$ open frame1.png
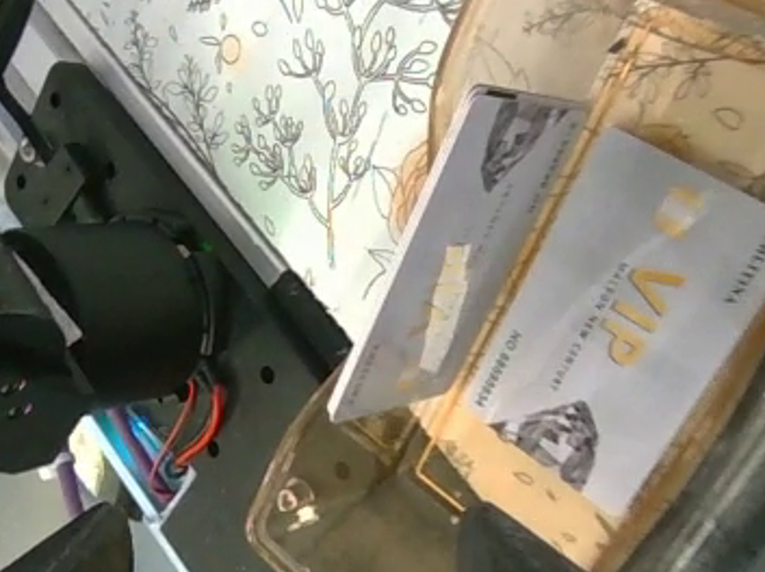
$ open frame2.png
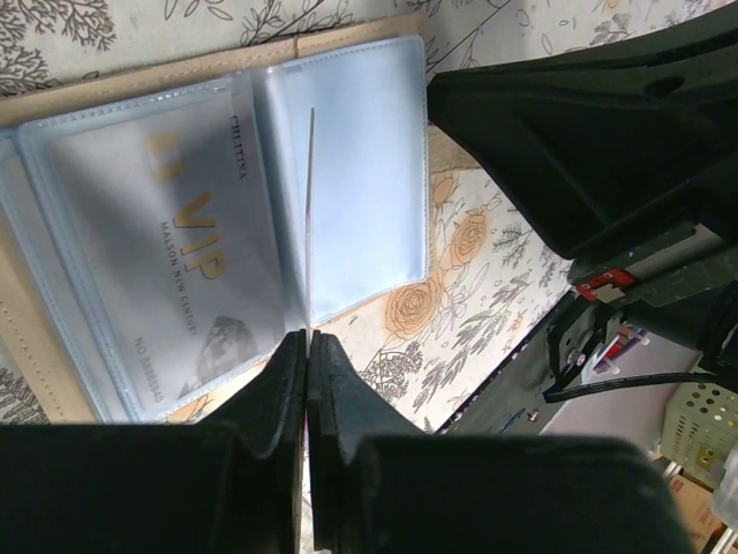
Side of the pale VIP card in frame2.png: left.
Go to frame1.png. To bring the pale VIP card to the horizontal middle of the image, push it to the left.
